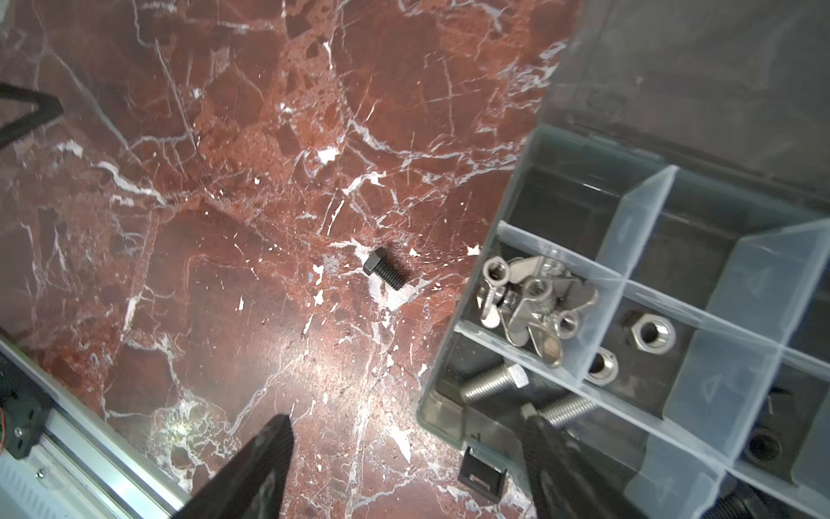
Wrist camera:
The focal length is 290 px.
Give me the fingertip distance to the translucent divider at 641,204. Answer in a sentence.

The straight-line distance between the gripper tips and the translucent divider at 641,204 is 18.1 cm.

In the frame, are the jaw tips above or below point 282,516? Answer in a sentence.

The jaw tips appear above point 282,516 in the frame.

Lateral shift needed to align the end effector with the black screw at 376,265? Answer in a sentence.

The horizontal offset in the image from the tool tip to the black screw at 376,265 is 2.6 cm left.

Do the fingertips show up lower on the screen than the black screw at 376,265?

Yes.

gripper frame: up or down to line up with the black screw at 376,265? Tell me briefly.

Shift down.

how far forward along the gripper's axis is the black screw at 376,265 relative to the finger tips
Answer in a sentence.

Along the tool axis, the black screw at 376,265 sits beyond the tool tip by 14.4 cm.

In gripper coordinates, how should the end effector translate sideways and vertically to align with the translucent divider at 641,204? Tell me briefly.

Move the gripper 14.0 cm right and 3.8 cm up.

